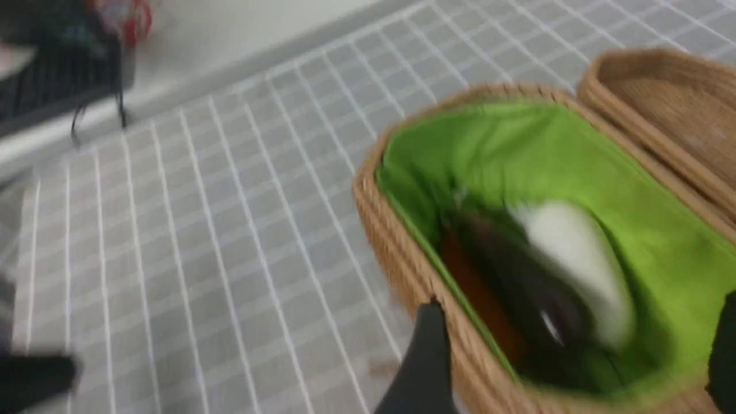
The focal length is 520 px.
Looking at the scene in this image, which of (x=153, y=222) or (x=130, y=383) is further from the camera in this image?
(x=153, y=222)

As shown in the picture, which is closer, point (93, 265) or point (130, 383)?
point (130, 383)

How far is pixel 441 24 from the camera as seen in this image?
0.656 metres

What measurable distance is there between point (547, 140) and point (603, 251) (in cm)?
9.7

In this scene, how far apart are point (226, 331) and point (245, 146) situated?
234 millimetres

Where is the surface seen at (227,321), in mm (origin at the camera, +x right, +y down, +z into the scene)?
(-135, 94, 466)

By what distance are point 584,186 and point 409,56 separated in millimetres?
318

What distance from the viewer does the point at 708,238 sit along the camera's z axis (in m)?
0.312

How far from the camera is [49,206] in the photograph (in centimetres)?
62.1

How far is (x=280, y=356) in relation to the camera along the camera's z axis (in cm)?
43.3

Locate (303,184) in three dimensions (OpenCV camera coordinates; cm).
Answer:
(-7.9, -3.3, 54.5)

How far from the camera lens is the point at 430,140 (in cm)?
41.8

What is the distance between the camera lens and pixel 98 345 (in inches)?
18.97

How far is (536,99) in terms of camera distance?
396 millimetres

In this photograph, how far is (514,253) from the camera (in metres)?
0.366

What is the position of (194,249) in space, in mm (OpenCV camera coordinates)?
(-185, 34, 526)

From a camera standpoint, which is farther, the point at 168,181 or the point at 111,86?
the point at 111,86

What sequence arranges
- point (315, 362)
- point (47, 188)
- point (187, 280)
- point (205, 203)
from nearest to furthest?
1. point (315, 362)
2. point (187, 280)
3. point (205, 203)
4. point (47, 188)

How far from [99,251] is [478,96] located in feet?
1.385

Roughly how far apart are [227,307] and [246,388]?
8.2 cm

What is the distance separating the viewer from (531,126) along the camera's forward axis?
406mm

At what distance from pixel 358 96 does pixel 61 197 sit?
37.4 centimetres

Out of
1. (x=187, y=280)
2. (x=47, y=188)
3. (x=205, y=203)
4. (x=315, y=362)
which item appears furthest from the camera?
(x=47, y=188)
